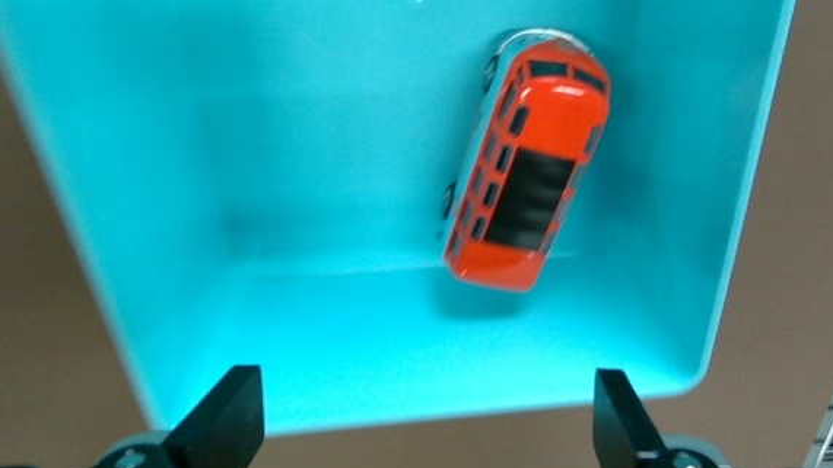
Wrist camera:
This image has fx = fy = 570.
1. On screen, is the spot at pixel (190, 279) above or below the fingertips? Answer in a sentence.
In the shot, the spot at pixel (190, 279) is above the fingertips.
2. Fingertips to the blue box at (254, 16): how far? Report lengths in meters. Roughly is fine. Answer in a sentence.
The blue box at (254, 16) is 0.18 m away.
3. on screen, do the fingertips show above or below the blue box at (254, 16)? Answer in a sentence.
The fingertips appear below the blue box at (254, 16) in the photo.
